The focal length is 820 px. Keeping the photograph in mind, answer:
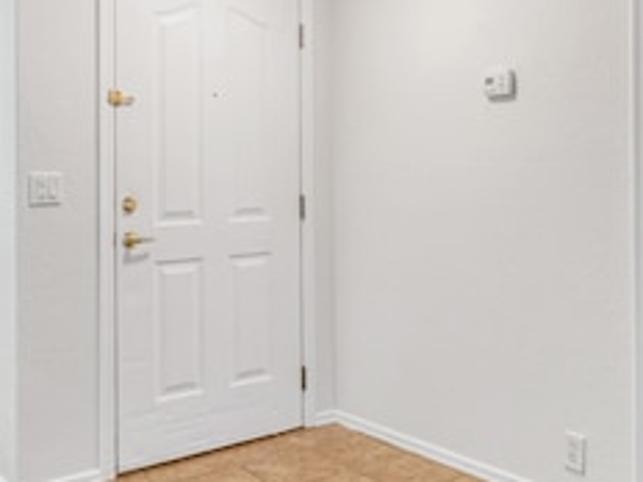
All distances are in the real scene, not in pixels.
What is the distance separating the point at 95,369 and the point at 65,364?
5.0 inches

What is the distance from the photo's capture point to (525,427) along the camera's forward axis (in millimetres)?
3087

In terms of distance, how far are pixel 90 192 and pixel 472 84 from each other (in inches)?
60.5

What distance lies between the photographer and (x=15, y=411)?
3044mm

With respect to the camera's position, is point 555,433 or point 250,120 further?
point 250,120

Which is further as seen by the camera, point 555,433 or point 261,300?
point 261,300

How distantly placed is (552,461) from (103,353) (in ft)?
5.65

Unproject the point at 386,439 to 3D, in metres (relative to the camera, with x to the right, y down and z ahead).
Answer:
(0.29, 0.86, 3.68)

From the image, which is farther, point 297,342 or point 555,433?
point 297,342

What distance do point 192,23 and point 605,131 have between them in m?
1.72

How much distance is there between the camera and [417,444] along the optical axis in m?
3.54

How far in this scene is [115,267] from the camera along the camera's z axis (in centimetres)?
323

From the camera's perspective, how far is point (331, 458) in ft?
11.5

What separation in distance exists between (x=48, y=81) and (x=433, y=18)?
1535mm

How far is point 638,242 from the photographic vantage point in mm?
2636

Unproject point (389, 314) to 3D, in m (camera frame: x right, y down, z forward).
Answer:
(0.30, 0.31, 3.64)

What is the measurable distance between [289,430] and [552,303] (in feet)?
4.77

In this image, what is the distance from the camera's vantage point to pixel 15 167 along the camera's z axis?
2990 millimetres

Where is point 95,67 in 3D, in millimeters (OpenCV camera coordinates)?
(-871, -673, 3127)

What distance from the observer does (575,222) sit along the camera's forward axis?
112 inches

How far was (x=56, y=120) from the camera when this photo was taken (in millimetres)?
3049
